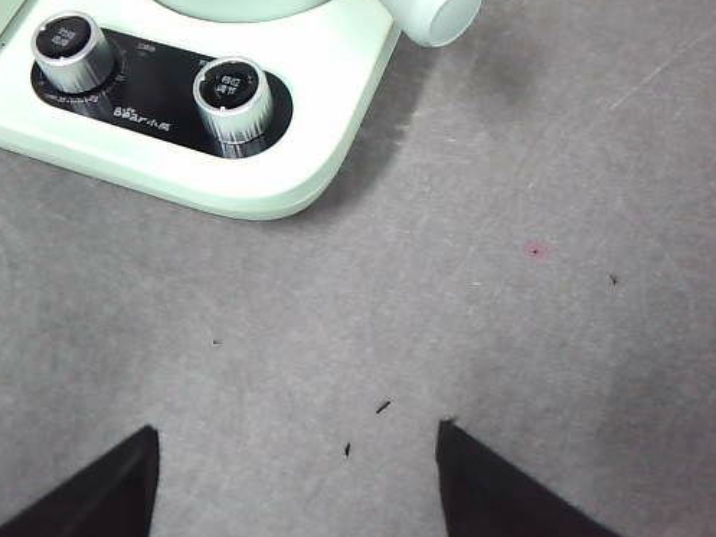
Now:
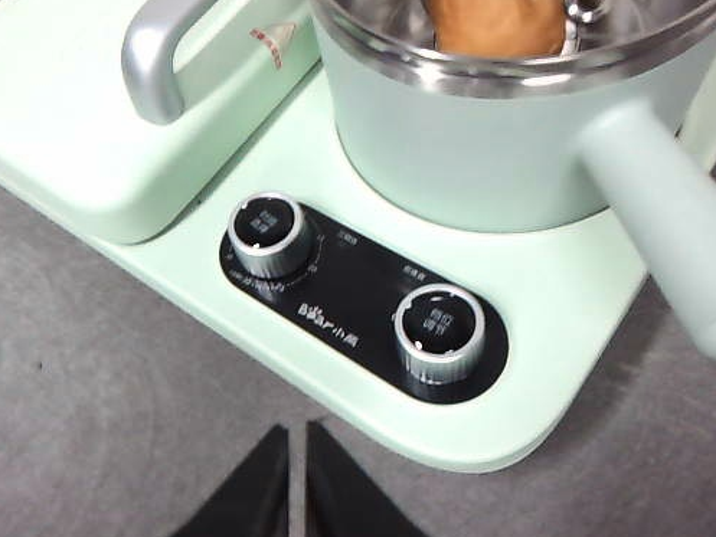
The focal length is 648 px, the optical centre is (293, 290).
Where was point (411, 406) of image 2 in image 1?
[223, 164]
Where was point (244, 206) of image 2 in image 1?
[42, 28]
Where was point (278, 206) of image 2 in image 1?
[75, 22]
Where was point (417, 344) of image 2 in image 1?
[215, 106]
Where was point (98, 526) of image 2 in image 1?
out of view
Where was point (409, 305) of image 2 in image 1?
[203, 78]
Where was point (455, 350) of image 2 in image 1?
[247, 102]
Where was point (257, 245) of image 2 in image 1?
[61, 57]
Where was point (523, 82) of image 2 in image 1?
out of view
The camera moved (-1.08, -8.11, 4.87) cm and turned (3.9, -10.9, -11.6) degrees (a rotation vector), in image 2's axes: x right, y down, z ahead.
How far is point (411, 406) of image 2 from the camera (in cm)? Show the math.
Match in image 1: (223, 164)
Lens distortion: small
With the camera's turn undone = (223, 164) rotated by (-3.9, 10.9, 11.6) degrees = (368, 210)
Disparity in y = 210 − 406 = -196 px
Pixels from centre = 210 − 290 = -80 px
Depth = (focal length × move down − pixels from centre × move ahead) ÷ disparity = (648 × (-8.11) − (-80) × 4.87) ÷ (-196) = (-5255.28 − (-389.6)) ÷ (-196) = -4865.68 ÷ (-196) = 24.8 cm
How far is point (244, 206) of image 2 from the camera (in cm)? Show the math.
Match in image 1: (42, 28)
Lens distortion: small
With the camera's turn undone = (42, 28) rotated by (-3.9, 10.9, 11.6) degrees = (228, 59)
Disparity in y = 59 − 206 = -147 px
Pixels from centre = 59 − 290 = -231 px
Depth = (focal length × move down − pixels from centre × move ahead) ÷ disparity = (648 × (-8.11) − (-231) × 4.87) ÷ (-147) = (-5255.28 − (-1124.97)) ÷ (-147) = -4130.31 ÷ (-147) = 28.1 cm
